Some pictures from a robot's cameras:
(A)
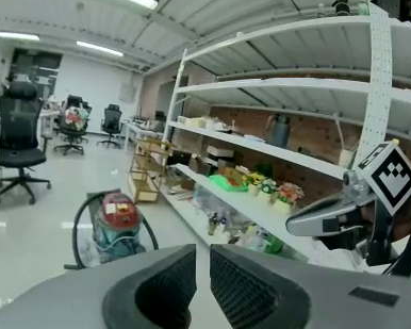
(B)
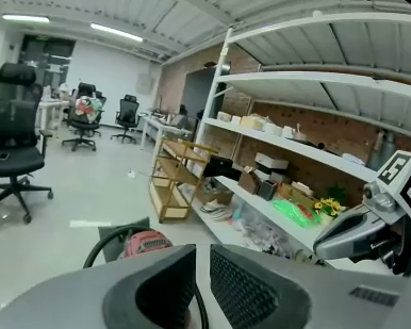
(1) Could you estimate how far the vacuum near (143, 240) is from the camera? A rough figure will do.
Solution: 62 centimetres.
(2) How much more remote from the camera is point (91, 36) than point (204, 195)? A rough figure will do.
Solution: 177 centimetres.
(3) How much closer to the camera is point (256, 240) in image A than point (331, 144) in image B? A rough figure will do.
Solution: 17 centimetres.
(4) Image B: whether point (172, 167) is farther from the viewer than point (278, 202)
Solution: Yes.
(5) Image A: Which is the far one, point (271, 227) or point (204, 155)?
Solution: Point (204, 155).
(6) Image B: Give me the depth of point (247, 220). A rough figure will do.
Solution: 140 centimetres.
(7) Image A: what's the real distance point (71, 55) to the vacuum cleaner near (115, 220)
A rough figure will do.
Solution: 634 centimetres.
